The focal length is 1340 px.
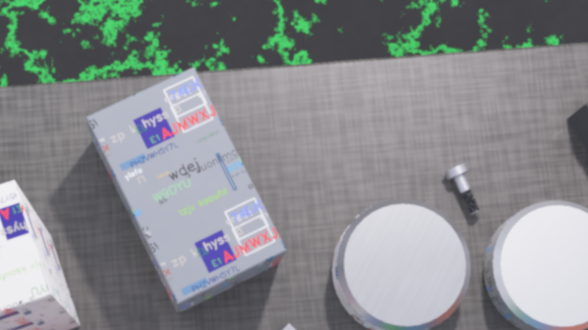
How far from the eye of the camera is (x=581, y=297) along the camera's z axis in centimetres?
84.3

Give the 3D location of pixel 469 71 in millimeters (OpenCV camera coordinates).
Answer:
(118, -63, 903)

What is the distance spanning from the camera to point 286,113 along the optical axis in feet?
2.908

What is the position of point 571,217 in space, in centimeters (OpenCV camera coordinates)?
(17.6, 3.3, 85.3)

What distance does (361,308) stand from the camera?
0.831 m

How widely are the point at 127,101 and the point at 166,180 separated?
0.054 meters

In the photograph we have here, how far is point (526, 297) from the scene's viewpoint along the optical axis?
0.840m

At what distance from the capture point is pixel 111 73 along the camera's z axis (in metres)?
1.620

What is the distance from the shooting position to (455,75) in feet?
2.958

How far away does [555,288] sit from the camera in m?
0.843

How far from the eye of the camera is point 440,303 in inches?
32.87

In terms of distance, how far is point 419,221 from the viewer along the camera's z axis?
2.769ft

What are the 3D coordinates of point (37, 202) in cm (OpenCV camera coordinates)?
(-16.5, 2.4, 86.1)
